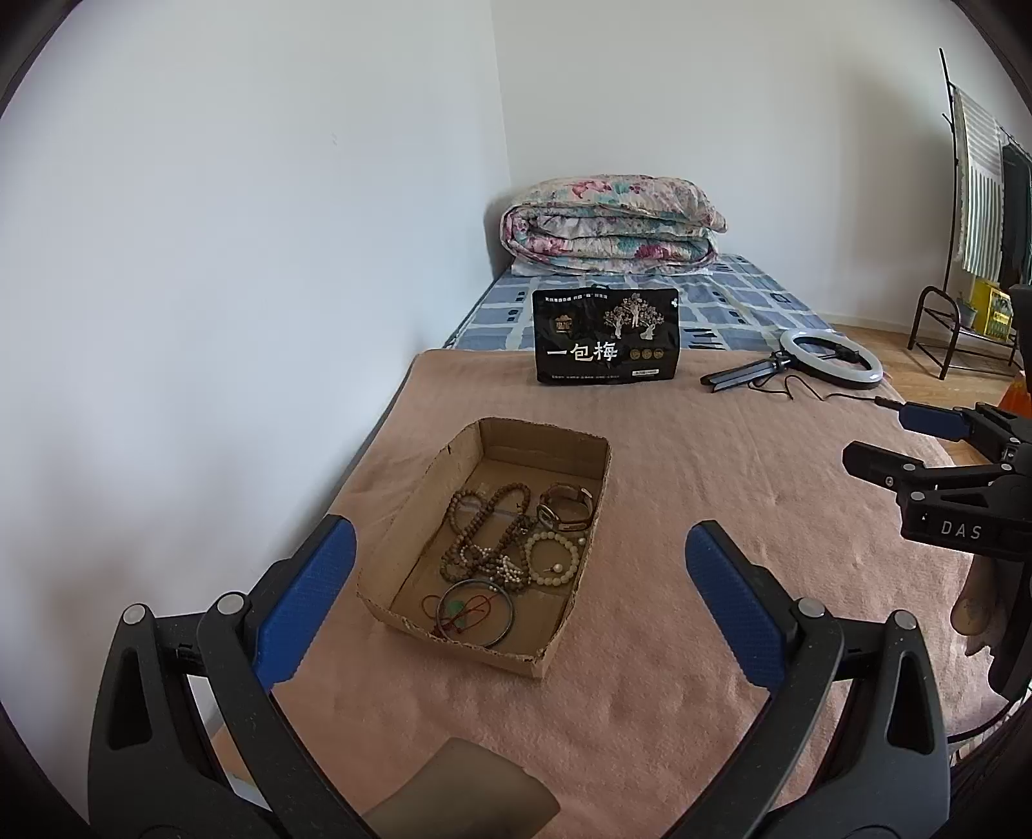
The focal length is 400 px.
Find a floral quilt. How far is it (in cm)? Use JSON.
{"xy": [600, 222], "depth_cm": 114.8}
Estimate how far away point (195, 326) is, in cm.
26.9
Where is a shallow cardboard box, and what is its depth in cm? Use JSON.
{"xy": [492, 452], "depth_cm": 49.1}
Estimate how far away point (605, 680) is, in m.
0.264
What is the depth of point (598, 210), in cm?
111.3
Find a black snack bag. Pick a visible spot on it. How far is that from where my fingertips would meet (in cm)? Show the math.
Where the fingertips would meet: pixel (516, 511), depth ≈ 13.1 cm
Black snack bag: pixel (593, 336), depth ≈ 60.8 cm
Ahead = object depth - fingertip depth = 60.8 - 13.1 = 47.7 cm
Right of the fingertips ≈ 11.8 cm
Down from the fingertips ≈ -14.6 cm
Distance = sqrt(ahead^2 + right^2 + down^2) = sqrt(47.7^2 + 11.8^2 + (-14.6)^2) = 51.3 cm
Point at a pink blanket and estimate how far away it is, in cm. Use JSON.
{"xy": [643, 703], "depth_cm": 24.0}
